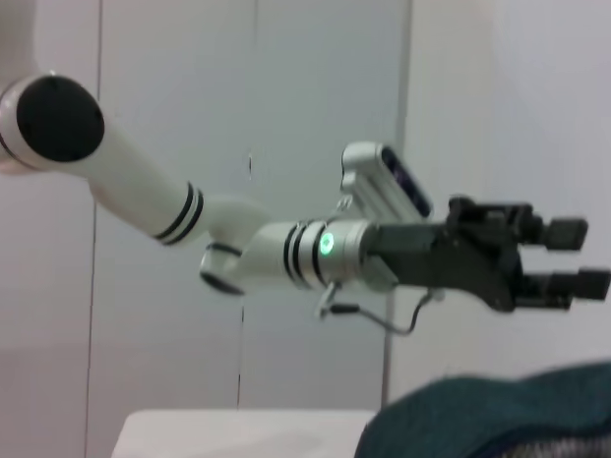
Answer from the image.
1. I'd like the distance from the camera to pixel 56,190.
1.43 metres
2. Estimate how far from the lens pixel 472,327 is.
1.05 metres
3. So how far away from us is pixel 393,75 in this picture?
1.44 metres
4. Camera-to-pixel 303,52 range?
1.44 metres
5. So how far away from us is pixel 380,40 in this picture?
1.44 metres
6. i need the depth for pixel 86,400
1.47 metres
7. Between pixel 56,190 and pixel 472,327, how far is it?
1.00 metres
8. Is it more than 3 metres from the camera to pixel 86,82? Answer yes or no.
no
